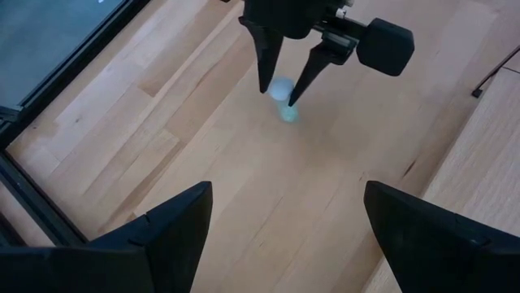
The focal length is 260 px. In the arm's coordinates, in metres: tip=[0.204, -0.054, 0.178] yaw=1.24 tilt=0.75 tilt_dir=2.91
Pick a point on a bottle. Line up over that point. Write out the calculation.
Bottle: pixel (284, 101)
Going straight down, the gripper lands at: (289, 233)
Offset right in the picture ≈ 0.001 m
Offset up in the picture ≈ 0.130 m
Picture right, in the arm's axes = (cos(yaw), sin(yaw)) = (cos(1.24), sin(1.24)) = (0.325, 0.946)
Picture up, in the arm's axes = (-sin(yaw), cos(yaw)) = (-0.946, 0.325)
Move = offset right · picture right + offset up · picture up = 0.001 · (0.325, 0.946) + 0.130 · (-0.946, 0.325) = (-0.123, 0.043) m
New position = tip + move = (0.204, -0.054) + (-0.123, 0.043) = (0.081, -0.011) m
Distance to move = √((-0.123)² + 0.043²) = 0.130 m
Lined up already (within 0.02 m)? 0.130 ≥ 0.02, so no
